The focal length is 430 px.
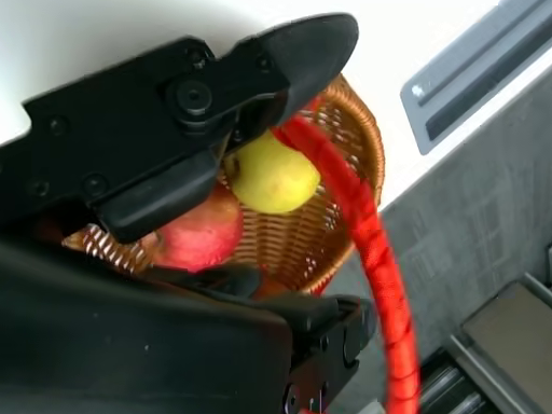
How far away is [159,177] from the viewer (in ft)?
0.27

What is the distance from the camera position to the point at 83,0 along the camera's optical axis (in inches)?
8.39

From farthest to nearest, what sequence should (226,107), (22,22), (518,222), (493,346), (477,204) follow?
(493,346), (518,222), (477,204), (22,22), (226,107)

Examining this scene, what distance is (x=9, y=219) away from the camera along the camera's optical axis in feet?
0.23

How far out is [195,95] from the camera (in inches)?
3.37

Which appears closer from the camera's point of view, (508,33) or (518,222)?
(508,33)

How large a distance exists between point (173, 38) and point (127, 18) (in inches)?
1.01

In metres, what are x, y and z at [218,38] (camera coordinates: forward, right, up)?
(0.253, -0.034, 0.099)

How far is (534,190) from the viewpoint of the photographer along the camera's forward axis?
60.45 inches

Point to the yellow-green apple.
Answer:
(271,175)

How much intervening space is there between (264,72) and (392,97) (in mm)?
274

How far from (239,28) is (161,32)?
46mm

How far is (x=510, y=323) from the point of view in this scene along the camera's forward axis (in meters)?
2.03

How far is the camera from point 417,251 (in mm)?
1409

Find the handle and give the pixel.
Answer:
(383, 278)

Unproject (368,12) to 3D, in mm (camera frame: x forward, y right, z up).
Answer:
(287, 63, 132)

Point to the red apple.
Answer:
(195, 236)

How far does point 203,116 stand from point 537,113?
144.9 centimetres

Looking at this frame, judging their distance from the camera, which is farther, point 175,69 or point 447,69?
point 447,69

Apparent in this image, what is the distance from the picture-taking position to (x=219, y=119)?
88 millimetres
